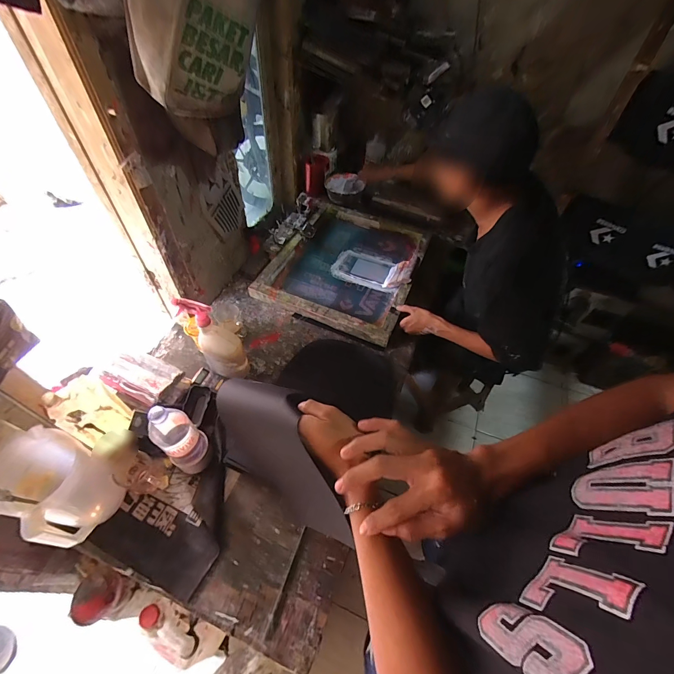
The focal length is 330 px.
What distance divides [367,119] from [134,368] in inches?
43.92

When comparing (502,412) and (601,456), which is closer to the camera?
(601,456)

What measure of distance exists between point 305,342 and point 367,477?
669 millimetres

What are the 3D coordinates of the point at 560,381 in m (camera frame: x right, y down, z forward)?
(1.068, 0.214, 1.595)

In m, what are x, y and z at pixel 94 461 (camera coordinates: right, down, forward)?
(-0.447, 0.229, 0.616)

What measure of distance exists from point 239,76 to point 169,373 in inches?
25.02

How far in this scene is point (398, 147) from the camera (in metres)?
1.402

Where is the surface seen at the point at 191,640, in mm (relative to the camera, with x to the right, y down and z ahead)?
(-343, 714, 786)

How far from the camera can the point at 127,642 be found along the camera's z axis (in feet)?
3.365

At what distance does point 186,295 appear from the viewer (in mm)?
969

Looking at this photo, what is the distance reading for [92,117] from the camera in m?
0.605

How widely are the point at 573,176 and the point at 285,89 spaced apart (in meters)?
0.999

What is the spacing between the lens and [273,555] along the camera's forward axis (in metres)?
0.656

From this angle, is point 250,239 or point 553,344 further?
point 553,344

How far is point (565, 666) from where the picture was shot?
0.551 feet

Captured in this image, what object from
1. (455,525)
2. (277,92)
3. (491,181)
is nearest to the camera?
(455,525)

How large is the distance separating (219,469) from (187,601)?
8.90 inches

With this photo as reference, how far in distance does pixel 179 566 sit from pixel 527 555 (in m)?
0.641

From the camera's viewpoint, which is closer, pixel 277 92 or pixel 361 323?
pixel 361 323

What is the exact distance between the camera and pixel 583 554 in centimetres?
20.9

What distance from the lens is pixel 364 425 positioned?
14.28 inches

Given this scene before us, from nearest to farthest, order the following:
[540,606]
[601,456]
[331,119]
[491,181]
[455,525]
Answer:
1. [540,606]
2. [601,456]
3. [455,525]
4. [491,181]
5. [331,119]

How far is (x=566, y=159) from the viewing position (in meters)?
1.102
